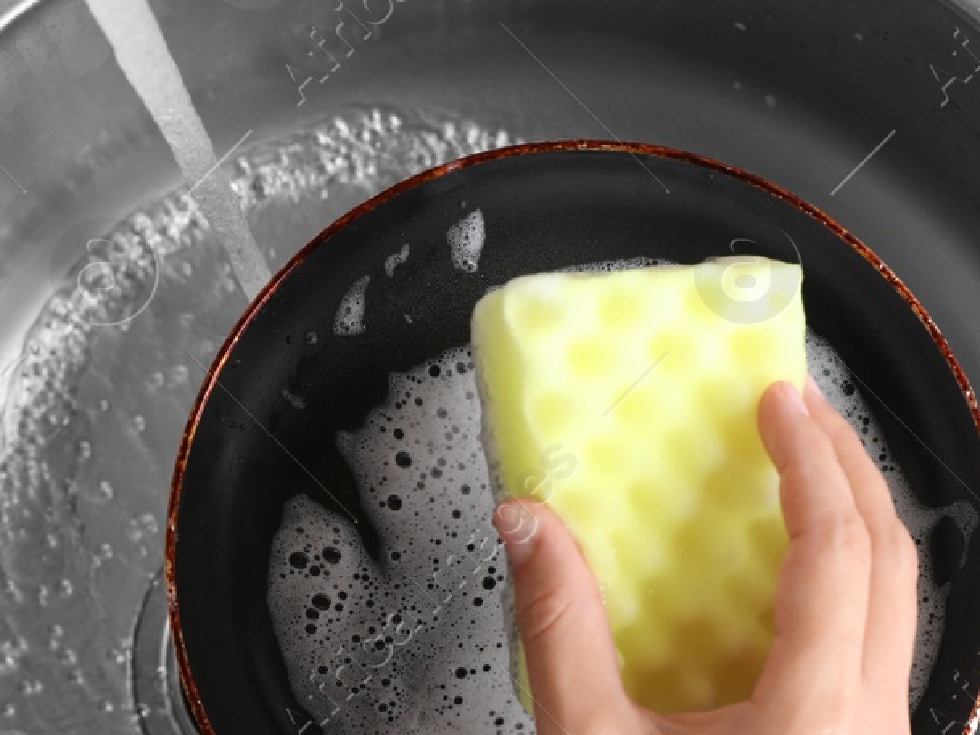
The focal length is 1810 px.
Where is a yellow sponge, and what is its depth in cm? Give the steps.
Position in the image: (652, 452)
Edge pixels: (610, 272), (713, 705)
Size in pixels = √((713 − 610)² + (705 − 272)²) = 445 px
True size ≈ 11.6 cm
Depth = focal length × true size / size in pixels = 1810 × 11.6 / 445 = 47.2 cm
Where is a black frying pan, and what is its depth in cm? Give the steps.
Position in the image: (427, 319)
Edge pixels: (181, 674), (890, 272)
Size in pixels = √((890 − 181)² + (674 − 272)²) = 815 px
True size ≈ 23.9 cm
Depth = focal length × true size / size in pixels = 1810 × 23.9 / 815 = 53.1 cm
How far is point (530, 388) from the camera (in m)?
0.466
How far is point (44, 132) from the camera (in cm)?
57.8
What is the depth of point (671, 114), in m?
0.619
